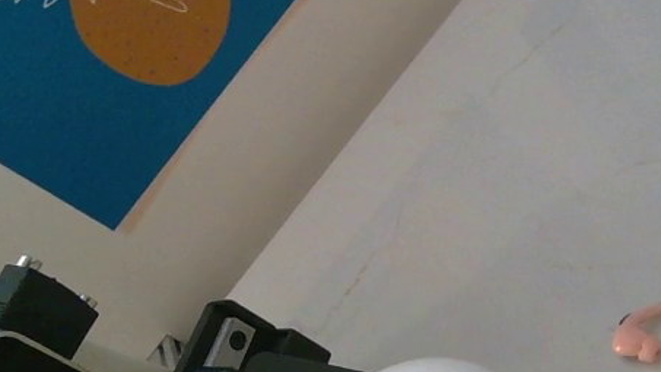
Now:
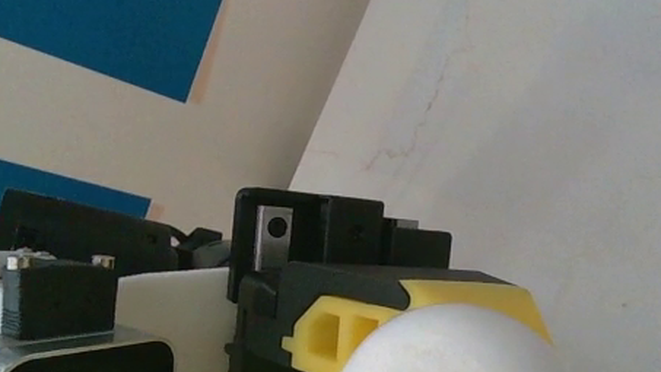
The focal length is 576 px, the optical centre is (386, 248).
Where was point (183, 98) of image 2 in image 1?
[113, 226]
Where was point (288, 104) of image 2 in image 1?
[219, 254]
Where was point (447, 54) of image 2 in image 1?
[374, 248]
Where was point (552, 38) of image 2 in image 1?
[467, 260]
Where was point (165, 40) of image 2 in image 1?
[113, 170]
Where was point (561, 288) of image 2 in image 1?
out of view
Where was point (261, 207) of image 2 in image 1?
moved
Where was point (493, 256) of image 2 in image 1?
out of view
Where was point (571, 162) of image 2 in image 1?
out of view
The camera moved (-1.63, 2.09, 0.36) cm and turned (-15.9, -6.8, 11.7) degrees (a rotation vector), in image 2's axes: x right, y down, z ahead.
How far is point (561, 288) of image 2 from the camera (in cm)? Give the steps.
Match in image 1: out of view, so can't triangulate
Depth ≈ 32.0 cm
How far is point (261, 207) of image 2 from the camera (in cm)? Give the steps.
Match in image 1: it moved, so can't triangulate
Depth ≈ 16.1 cm
